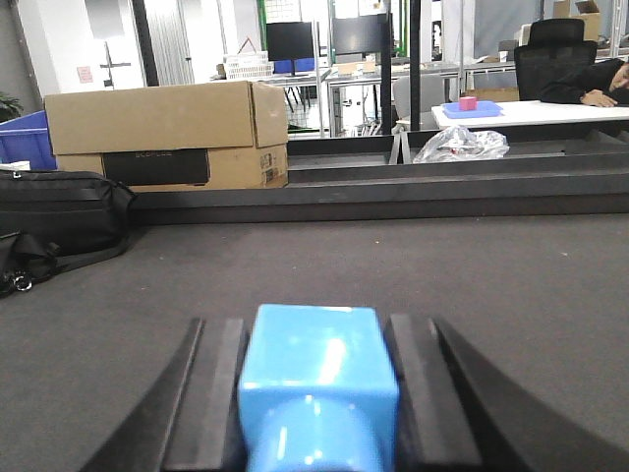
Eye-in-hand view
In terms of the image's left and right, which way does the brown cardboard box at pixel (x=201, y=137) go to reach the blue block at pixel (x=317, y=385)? right
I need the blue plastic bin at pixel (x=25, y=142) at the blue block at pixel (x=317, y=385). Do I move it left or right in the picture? right
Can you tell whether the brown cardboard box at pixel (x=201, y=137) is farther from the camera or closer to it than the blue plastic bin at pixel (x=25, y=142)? closer
